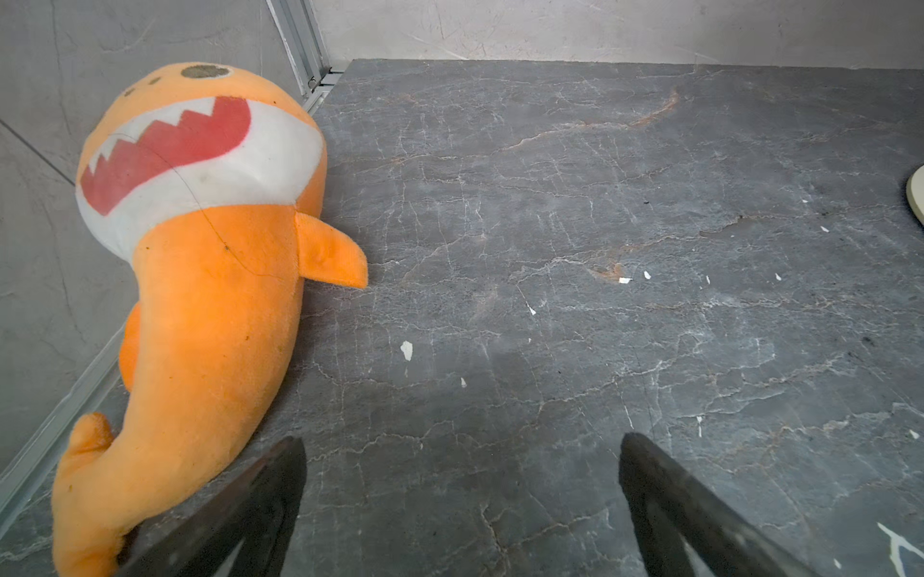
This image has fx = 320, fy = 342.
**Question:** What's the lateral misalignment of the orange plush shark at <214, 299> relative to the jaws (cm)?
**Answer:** 10.1 cm left.

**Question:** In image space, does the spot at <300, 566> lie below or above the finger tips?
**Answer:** Below.

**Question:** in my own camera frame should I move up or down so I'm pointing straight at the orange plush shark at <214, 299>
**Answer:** Up.

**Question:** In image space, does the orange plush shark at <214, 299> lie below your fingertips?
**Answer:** No.

